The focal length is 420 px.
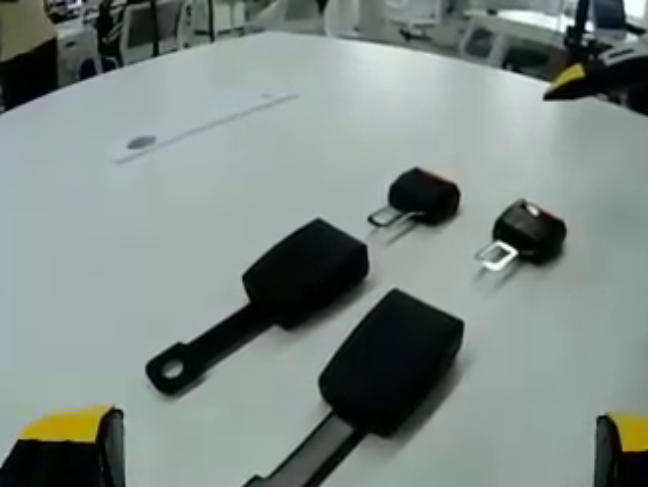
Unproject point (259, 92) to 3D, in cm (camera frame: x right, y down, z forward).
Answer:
(-10.6, -23.9, 63.7)

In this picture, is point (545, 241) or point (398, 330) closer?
point (398, 330)

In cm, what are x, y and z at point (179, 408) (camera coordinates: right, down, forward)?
(-8.2, 9.3, 21.5)

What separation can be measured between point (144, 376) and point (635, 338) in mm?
318

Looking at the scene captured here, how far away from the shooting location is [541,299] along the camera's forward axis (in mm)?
265

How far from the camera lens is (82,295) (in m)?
0.28

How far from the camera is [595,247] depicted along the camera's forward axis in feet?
0.99

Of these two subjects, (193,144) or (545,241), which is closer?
(545,241)

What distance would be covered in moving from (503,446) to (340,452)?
8.4 centimetres

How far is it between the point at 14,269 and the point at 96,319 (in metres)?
0.13

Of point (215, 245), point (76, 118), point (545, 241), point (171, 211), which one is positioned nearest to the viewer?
point (545, 241)

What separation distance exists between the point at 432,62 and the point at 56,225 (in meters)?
0.72

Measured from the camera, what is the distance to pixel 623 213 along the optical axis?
1.109ft

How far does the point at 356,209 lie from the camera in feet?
1.18

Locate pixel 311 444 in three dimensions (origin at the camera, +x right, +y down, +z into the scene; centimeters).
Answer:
(-0.8, 10.0, 19.3)

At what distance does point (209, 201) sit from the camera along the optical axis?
381 mm

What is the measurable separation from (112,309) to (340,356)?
6.80 inches

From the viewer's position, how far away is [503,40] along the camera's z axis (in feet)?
6.78

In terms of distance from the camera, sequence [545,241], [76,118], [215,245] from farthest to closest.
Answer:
[76,118]
[215,245]
[545,241]

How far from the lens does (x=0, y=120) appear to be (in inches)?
26.98

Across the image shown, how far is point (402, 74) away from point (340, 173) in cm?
38.8

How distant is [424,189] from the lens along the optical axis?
33.9 centimetres

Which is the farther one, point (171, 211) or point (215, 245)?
point (171, 211)
